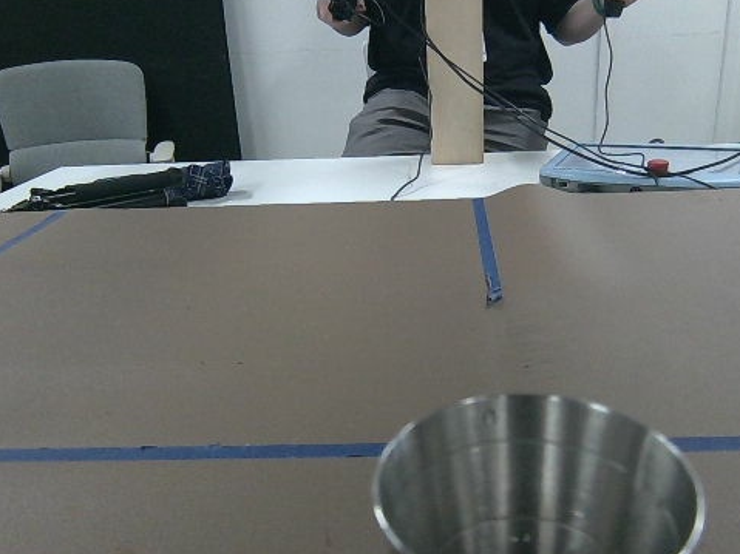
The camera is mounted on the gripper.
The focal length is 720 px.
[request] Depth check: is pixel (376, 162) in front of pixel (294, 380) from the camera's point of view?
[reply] no
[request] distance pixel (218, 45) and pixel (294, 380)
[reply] 84.7 inches
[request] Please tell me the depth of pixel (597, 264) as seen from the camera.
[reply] 19.7 inches
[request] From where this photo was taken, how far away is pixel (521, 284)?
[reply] 18.7 inches
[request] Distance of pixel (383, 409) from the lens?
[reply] 13.6 inches
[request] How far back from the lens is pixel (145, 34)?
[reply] 91.4 inches
